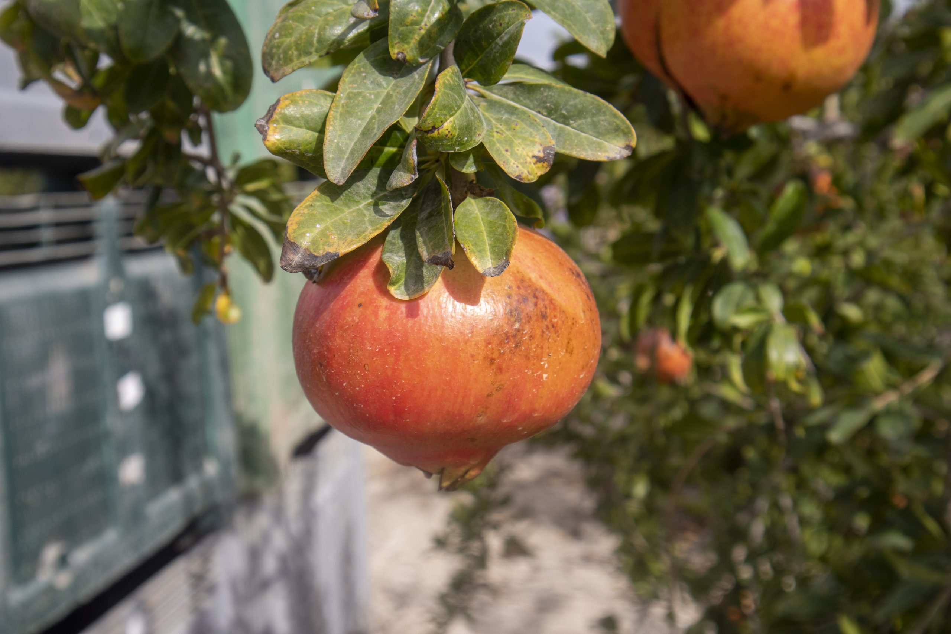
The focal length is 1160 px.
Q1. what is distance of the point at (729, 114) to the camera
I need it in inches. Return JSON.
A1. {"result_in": 17}

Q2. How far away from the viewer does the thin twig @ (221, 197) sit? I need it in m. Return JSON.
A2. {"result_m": 0.45}

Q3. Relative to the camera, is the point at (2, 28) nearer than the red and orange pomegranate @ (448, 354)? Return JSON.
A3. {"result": false}

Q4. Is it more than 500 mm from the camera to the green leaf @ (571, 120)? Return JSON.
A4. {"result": false}

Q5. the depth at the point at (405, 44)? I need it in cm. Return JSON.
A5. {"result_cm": 32}

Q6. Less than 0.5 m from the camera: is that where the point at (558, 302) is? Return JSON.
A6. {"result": true}

